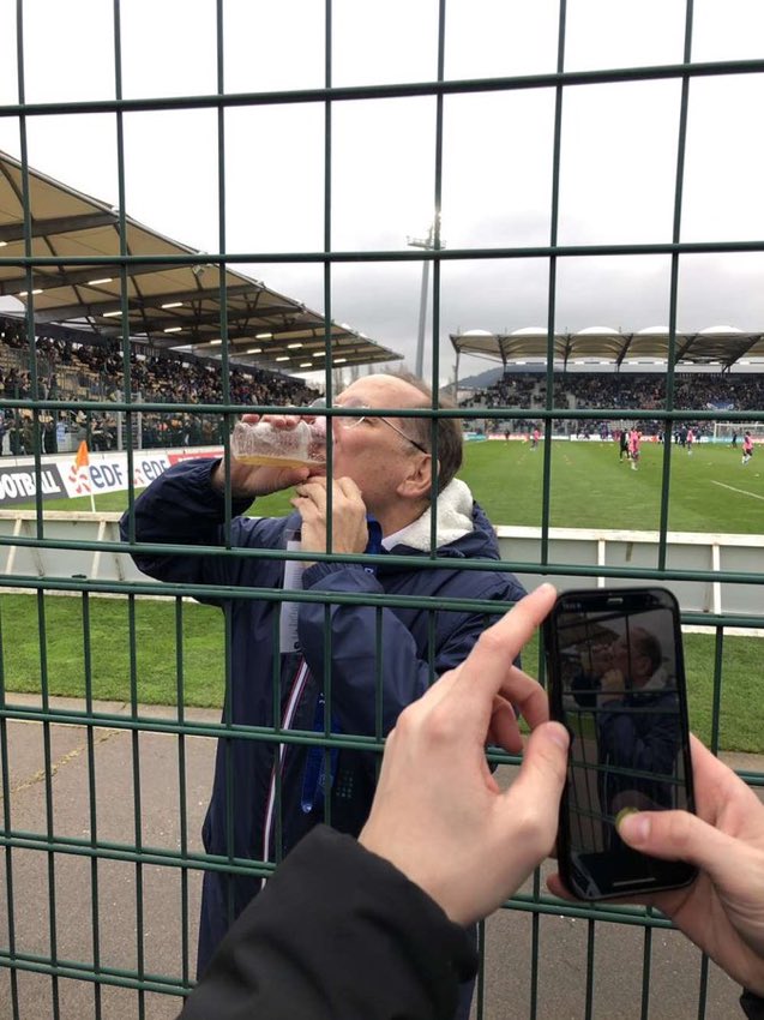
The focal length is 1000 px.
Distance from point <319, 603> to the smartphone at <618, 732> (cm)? 23.1 centimeters
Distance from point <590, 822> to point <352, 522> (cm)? 26.9 centimeters
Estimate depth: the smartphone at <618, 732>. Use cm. 47.1 centimeters
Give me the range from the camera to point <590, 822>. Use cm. 46.1 centimeters
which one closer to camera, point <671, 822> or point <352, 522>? point <671, 822>
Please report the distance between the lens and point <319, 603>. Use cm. 64.1 centimeters
